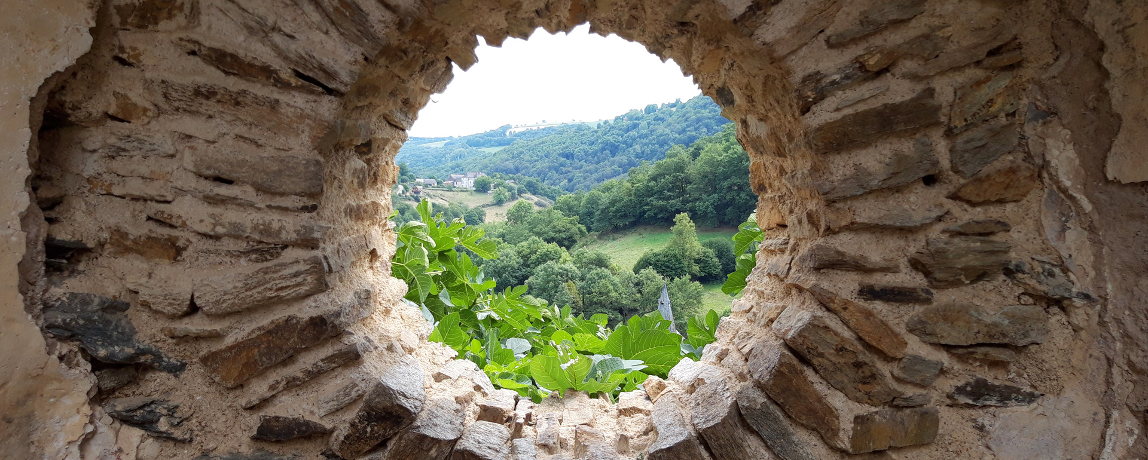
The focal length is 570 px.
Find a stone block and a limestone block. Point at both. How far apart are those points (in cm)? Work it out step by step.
Stone block: at (103, 330), depth ≈ 87.3 cm
Limestone block: at (979, 324), depth ≈ 87.3 cm
Gap across the image ≈ 133.2 cm
Depth gap = 87.3 - 87.3 = 0.0 cm
Straight-line distance = √(gap across the image² + depth gap²) = √(133.2² + 0.0²) = 133.2 cm
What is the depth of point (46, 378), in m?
0.833
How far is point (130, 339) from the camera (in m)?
0.886
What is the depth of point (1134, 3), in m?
0.804
